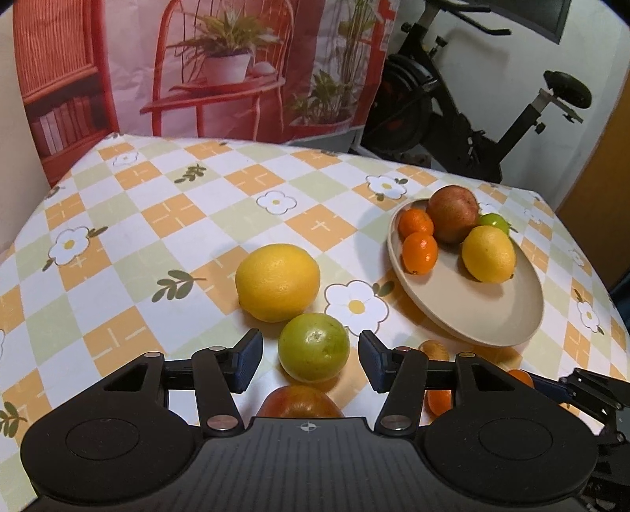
1. How much further away from here is the spot at pixel (367, 140) than the spot at pixel (297, 79)?
21.7 inches
2. Camera-to-spot at pixel (298, 121) range?
37.4 inches
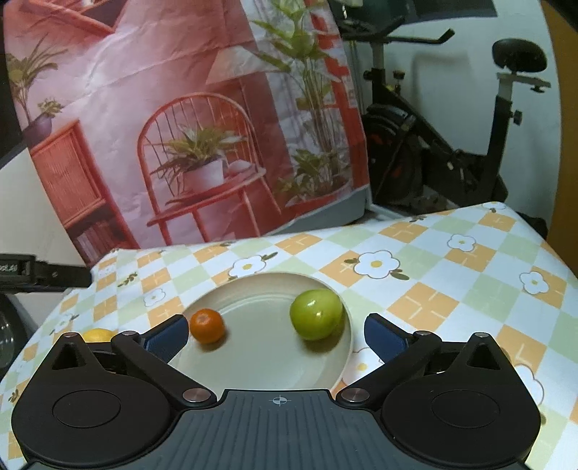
3. How much further away from here is the spot at pixel (203, 48) than the spot at pixel (302, 371)?
18.2 inches
4. Camera-to-spot at pixel (323, 112) range?
38.1 inches
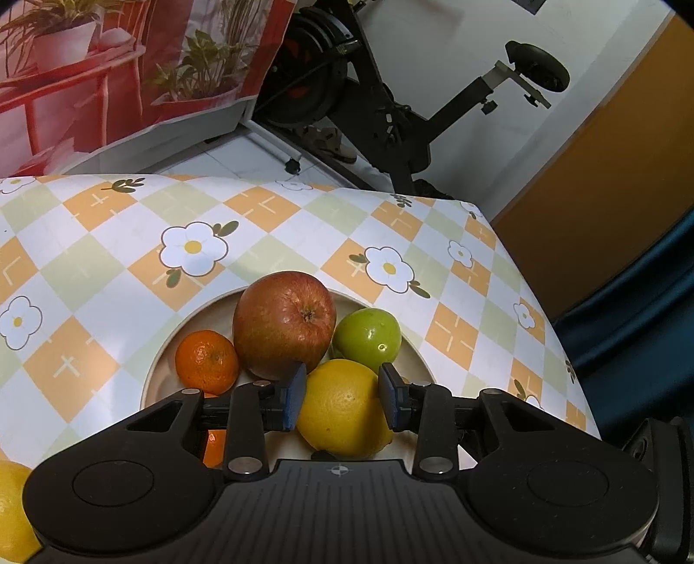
5. How much further away from here is the spot at pixel (510, 191) than the spot at pixel (143, 310)?
34.0 inches
6. Camera-to-spot at pixel (163, 288) range?
8.2 inches
